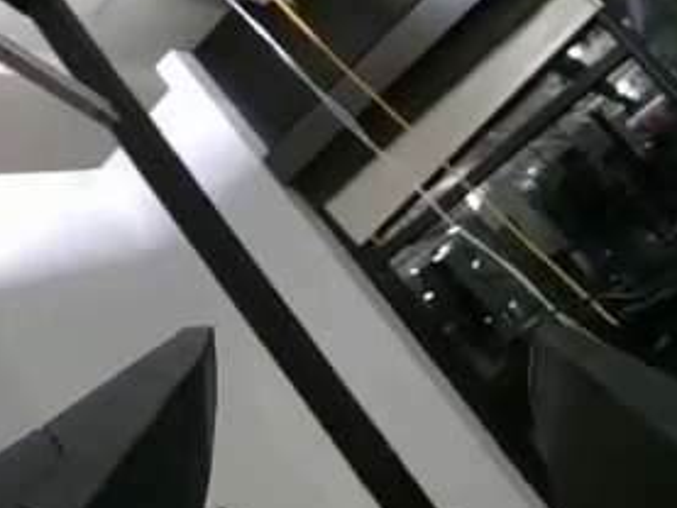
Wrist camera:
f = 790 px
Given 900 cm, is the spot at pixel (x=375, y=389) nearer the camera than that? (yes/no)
yes

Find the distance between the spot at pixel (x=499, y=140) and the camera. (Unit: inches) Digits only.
142.2

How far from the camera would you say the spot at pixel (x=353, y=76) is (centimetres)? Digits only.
355.3

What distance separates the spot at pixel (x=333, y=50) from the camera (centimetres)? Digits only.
356.5

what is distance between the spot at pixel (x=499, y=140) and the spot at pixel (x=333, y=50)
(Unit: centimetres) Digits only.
85.7

